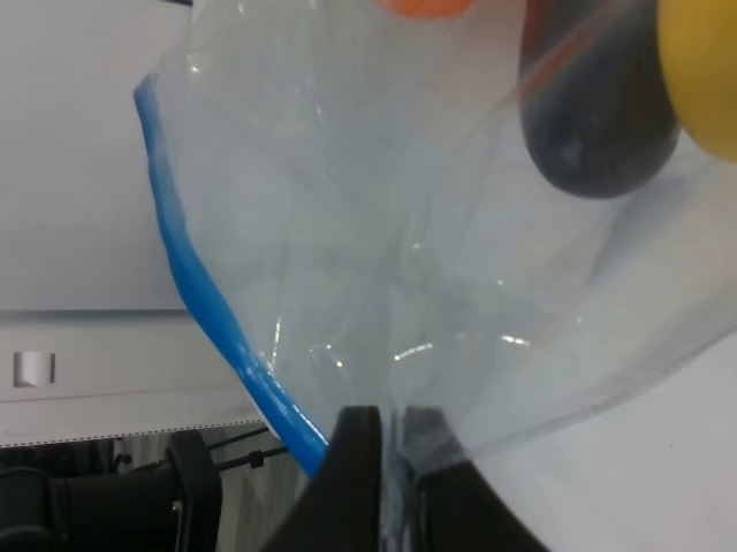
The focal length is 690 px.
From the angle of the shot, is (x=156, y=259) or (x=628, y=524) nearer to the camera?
(x=628, y=524)

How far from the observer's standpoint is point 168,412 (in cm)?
150.4

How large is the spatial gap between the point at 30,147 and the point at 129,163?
0.369 feet

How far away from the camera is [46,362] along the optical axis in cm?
135.0

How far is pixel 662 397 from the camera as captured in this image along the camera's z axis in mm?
248

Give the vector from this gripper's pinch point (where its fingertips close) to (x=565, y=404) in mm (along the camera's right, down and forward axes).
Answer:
(75, 19, 157)

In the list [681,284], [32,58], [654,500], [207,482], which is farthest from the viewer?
[32,58]

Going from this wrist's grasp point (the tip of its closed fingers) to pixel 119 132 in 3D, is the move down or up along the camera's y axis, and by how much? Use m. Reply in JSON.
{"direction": "up", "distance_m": 0.212}

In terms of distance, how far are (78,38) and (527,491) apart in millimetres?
724

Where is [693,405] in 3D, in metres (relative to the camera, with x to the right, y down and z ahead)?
(0.110, 0.042, 0.236)

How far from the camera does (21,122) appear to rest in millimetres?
797

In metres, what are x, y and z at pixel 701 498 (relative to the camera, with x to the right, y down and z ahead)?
(0.046, 0.030, 0.096)

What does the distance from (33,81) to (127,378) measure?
2.551 ft

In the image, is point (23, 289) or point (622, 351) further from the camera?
point (23, 289)

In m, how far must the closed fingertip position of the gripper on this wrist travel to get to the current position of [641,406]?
0.17

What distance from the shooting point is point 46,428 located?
1.41m

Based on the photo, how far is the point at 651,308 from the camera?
0.25 metres

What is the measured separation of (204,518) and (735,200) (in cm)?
49.2

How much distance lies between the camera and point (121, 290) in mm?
949

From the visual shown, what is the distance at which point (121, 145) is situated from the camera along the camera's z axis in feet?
2.84

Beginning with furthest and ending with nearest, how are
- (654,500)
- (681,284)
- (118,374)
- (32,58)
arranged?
(118,374) > (32,58) > (681,284) > (654,500)

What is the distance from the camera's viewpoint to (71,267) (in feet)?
2.98

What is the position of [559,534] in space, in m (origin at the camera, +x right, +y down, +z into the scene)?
(0.080, 0.105, 0.289)

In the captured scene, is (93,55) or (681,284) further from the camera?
(93,55)

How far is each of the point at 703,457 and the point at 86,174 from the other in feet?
2.86

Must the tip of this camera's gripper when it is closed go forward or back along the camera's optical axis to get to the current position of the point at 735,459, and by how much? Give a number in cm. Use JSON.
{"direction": "back", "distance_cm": 2.3}

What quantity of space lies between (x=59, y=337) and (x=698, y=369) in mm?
1301
